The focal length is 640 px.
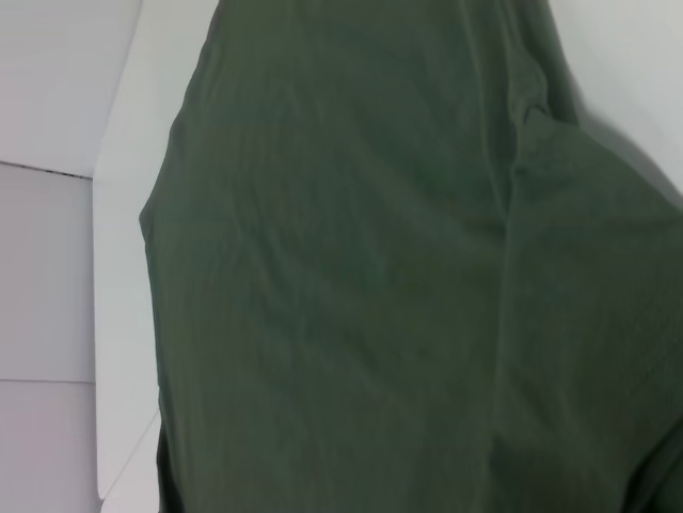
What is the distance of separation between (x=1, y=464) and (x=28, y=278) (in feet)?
0.95

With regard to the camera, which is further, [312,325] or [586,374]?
[312,325]

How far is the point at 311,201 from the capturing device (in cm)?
38.9

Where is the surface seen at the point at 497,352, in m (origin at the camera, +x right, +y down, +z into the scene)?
(0.054, 0.033, 0.232)

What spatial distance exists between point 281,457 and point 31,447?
24.25 inches

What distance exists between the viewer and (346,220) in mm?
349

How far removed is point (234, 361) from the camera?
0.47 m

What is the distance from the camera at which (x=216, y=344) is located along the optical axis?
0.51 metres

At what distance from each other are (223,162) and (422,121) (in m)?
0.28

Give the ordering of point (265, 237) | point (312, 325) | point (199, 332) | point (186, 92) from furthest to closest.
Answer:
point (186, 92) > point (199, 332) > point (265, 237) > point (312, 325)

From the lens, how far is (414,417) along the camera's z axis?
0.28 meters

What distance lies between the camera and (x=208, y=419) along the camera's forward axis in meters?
0.50

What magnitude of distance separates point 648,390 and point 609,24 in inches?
4.71

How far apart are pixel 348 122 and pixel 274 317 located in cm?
13.6

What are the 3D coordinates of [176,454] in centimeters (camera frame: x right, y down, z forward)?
(-14.6, 16.7, 55.7)

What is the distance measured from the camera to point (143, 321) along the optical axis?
2.413 ft

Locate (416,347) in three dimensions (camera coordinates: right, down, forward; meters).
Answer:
(0.030, 0.039, 0.281)

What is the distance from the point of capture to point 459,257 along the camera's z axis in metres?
0.26

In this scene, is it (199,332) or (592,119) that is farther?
(199,332)

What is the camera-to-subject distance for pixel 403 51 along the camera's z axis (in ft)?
1.04

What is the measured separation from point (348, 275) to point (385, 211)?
44 mm

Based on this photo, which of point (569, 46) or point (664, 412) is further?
point (569, 46)

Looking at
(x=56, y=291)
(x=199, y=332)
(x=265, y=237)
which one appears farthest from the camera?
(x=56, y=291)
